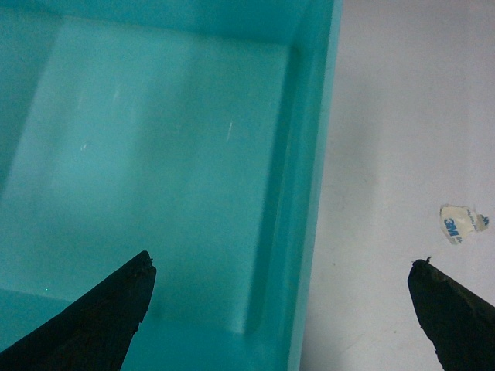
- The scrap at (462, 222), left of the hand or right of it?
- right
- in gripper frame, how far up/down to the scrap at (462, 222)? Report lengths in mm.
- down 58 mm
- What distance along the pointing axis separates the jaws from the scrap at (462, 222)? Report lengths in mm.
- 105 mm
